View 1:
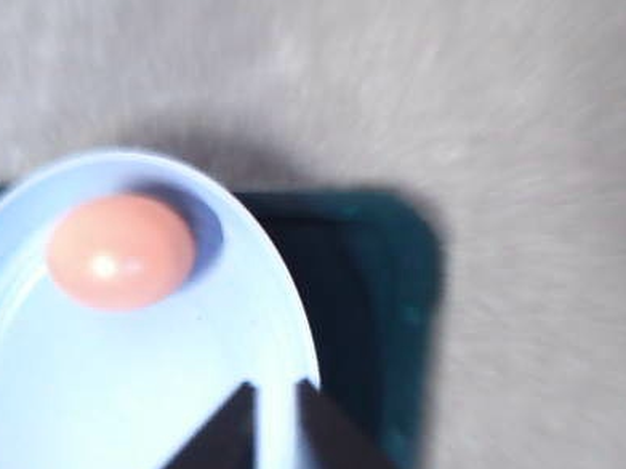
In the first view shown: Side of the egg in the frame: left.
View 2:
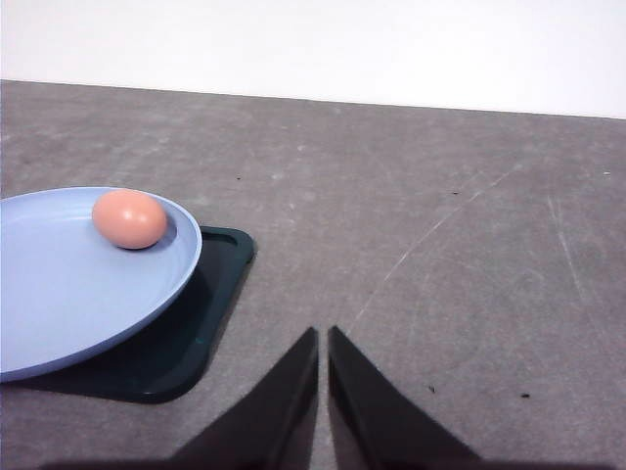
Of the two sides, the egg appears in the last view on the left.
